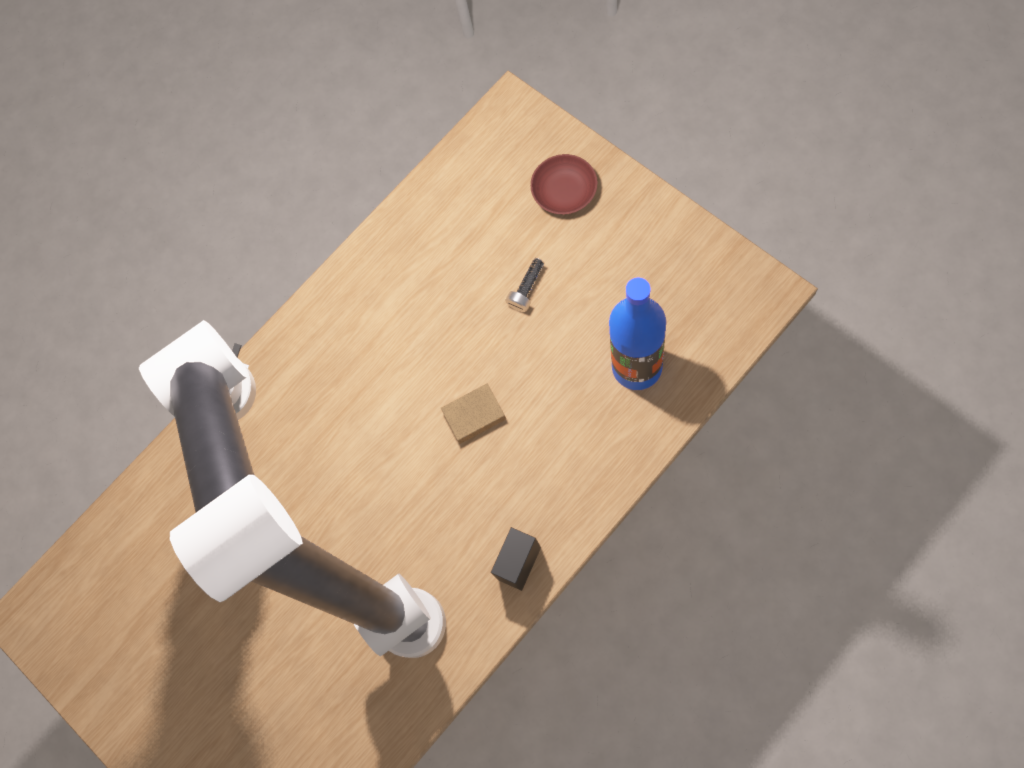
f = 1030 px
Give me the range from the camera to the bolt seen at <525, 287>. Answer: 5.2 ft.
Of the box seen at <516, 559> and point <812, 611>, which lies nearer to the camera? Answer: The box seen at <516, 559>.
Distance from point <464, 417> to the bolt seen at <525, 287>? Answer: 0.7 ft.
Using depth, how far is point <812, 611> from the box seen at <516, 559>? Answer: 3.4 ft.
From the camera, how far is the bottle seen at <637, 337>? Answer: 4.4 ft.
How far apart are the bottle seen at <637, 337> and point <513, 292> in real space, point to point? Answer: 0.9 ft.
